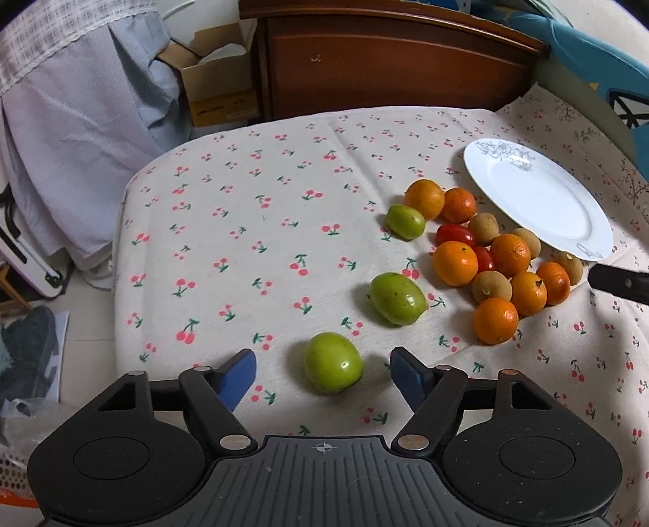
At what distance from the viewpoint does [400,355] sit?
5.16 inches

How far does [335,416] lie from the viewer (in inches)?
5.76

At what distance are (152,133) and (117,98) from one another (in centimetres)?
11.2

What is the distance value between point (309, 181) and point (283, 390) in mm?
188

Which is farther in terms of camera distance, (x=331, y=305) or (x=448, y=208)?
(x=448, y=208)

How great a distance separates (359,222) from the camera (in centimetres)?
24.0

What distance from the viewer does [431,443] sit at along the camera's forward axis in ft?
0.19

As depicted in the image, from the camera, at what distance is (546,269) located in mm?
188

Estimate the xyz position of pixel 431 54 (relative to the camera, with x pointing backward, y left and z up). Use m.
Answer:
(-0.354, -0.157, 0.314)

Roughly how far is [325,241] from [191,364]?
5.04 inches

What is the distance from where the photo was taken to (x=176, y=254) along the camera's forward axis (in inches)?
8.47

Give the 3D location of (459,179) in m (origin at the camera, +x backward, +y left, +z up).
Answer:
(-0.288, -0.141, 0.090)

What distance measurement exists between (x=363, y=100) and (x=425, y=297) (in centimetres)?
34.6

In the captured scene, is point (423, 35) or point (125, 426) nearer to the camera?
point (125, 426)

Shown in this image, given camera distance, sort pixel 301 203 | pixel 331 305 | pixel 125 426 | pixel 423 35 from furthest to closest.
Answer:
pixel 423 35, pixel 301 203, pixel 331 305, pixel 125 426

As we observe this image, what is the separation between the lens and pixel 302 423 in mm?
144

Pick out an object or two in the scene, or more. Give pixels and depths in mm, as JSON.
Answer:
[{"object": "green fruit", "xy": [333, 367], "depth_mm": 142}, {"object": "wooden headboard", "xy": [385, 56], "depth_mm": 355}, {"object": "empty white plate", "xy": [540, 203], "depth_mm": 268}, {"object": "cardboard box", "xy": [218, 85], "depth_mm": 453}]

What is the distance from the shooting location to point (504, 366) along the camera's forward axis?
0.527 ft
